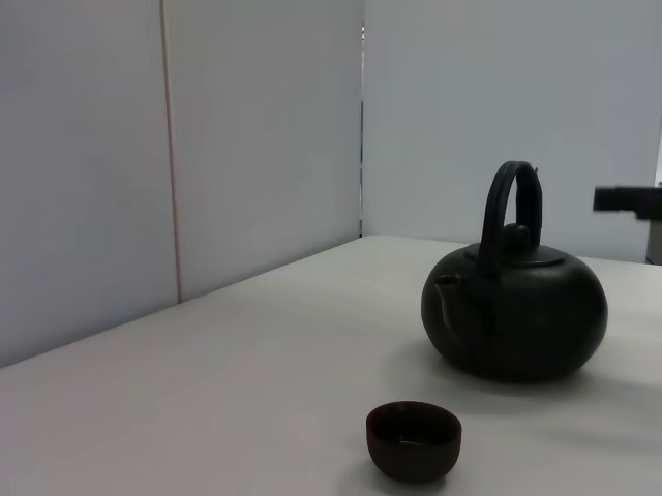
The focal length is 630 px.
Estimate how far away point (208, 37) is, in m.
0.647
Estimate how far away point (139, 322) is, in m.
0.597
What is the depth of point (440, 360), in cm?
50.0
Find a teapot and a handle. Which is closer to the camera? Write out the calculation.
Teapot: at (513, 309), depth ≈ 42.6 cm
Handle: at (530, 191), depth ≈ 48.7 cm
Depths: 42.6 < 48.7
Answer: teapot
